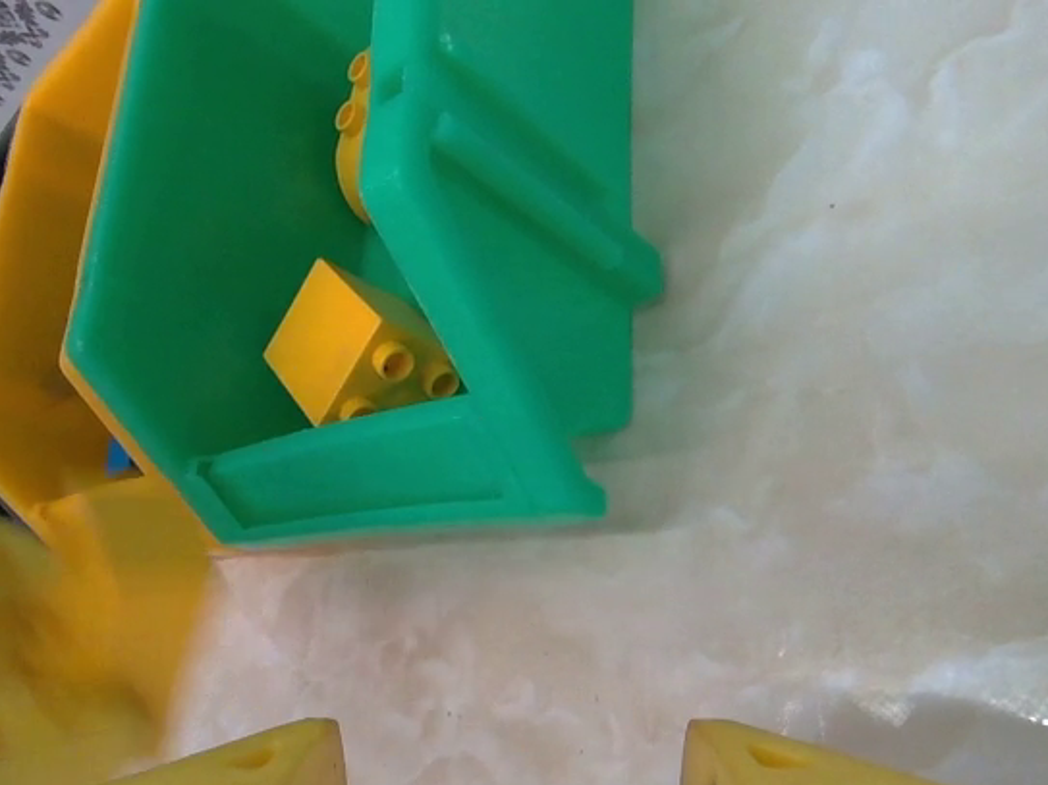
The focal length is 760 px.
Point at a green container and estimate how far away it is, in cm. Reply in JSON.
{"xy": [495, 182], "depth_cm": 11.9}
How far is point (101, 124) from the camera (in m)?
0.280
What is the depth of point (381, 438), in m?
0.153
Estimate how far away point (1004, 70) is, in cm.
12.9
